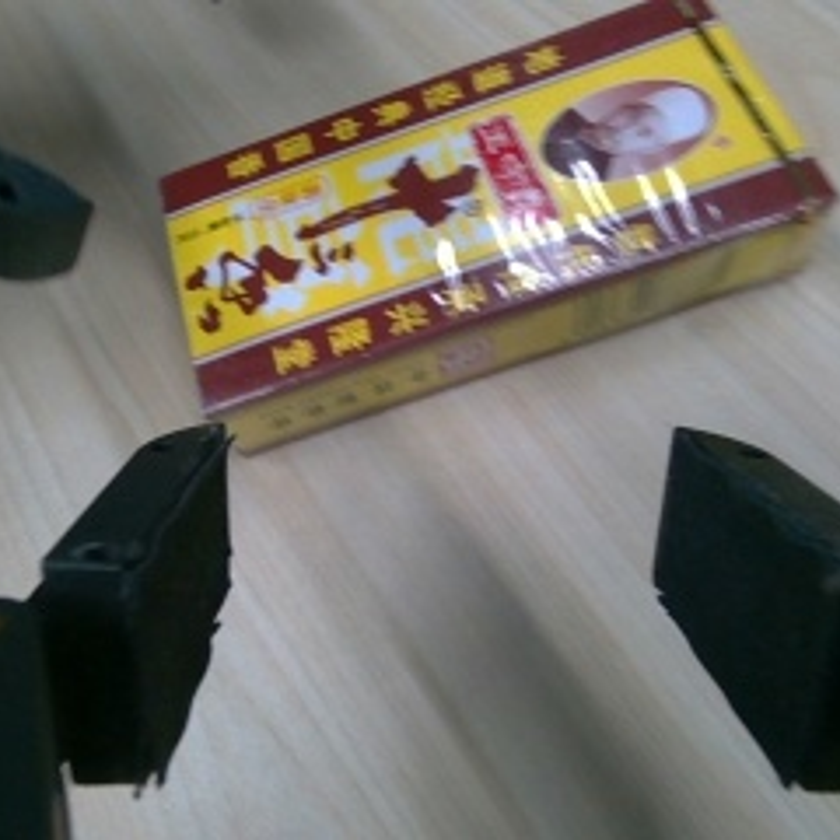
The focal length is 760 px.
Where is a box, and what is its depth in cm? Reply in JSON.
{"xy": [579, 183], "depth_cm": 14.3}
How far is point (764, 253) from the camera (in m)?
0.14
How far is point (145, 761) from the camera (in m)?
0.07
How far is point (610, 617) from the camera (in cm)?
13.7
